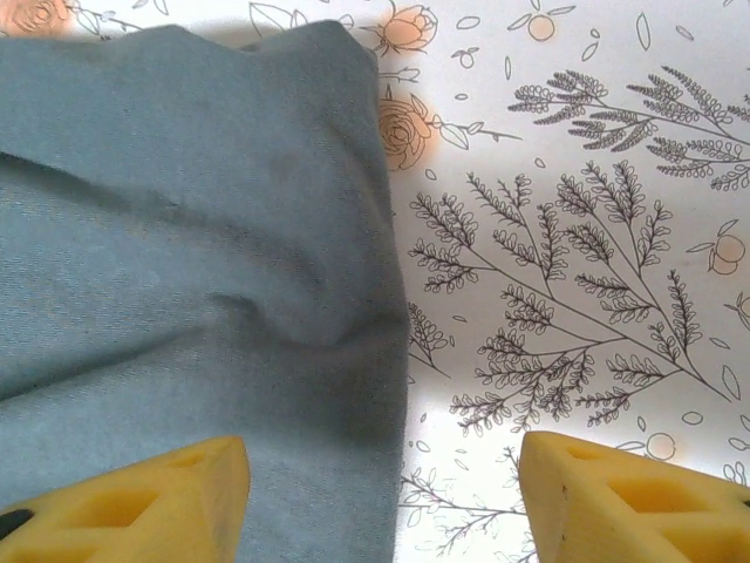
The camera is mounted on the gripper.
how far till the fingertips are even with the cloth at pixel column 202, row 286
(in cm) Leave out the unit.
6.2
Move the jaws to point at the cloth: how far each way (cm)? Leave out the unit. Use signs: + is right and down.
(-5.7, -0.9)
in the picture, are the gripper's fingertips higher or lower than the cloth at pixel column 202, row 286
lower
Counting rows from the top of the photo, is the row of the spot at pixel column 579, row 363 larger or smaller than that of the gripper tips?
smaller
